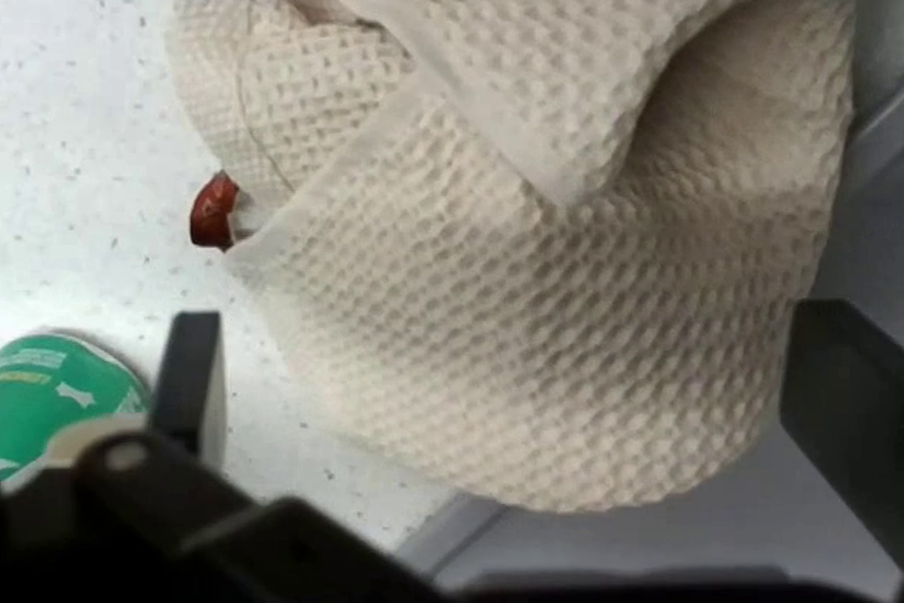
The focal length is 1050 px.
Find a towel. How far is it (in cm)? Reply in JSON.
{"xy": [519, 109], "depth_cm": 19.9}
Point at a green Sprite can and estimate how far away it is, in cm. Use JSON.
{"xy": [53, 381], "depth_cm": 30.0}
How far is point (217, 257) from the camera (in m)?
0.304
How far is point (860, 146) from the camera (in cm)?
23.9
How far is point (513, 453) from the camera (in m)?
0.230
